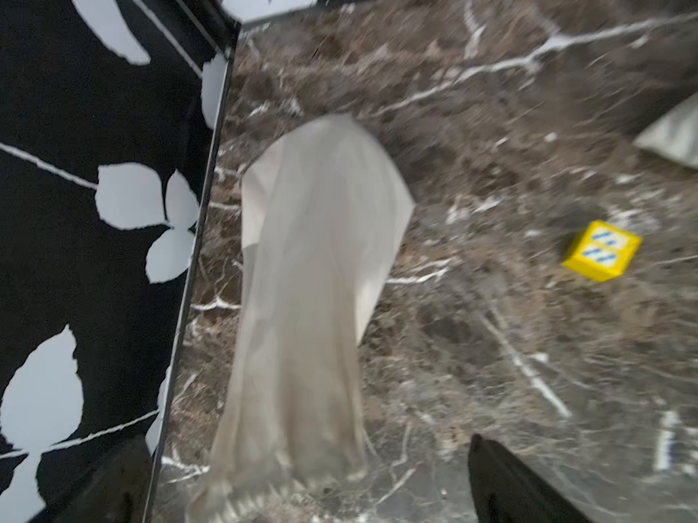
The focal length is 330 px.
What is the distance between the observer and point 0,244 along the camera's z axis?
9.33 inches

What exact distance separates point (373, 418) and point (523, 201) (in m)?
0.219

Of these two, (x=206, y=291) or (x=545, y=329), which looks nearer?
(x=545, y=329)

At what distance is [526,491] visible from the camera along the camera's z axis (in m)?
0.080

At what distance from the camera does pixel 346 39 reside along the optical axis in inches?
15.41

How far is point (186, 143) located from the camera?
0.420m

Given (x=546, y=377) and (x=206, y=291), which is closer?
(x=546, y=377)

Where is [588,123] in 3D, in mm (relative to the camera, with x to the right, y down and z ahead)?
(196, -108, 308)

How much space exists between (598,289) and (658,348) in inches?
1.96

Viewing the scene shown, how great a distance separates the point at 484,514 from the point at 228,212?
365mm

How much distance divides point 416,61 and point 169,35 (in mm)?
296

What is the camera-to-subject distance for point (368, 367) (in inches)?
12.24

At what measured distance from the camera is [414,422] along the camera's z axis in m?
0.292

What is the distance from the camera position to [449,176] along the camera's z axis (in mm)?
328

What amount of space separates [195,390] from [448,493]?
26.3 cm

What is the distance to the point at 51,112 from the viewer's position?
0.878ft

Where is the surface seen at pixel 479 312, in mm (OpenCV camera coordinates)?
(107, 41, 298)

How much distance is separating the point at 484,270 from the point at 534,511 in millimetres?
243

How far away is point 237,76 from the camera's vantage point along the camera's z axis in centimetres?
42.8

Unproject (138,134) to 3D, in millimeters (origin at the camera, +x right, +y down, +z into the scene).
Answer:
(-240, -135, 352)
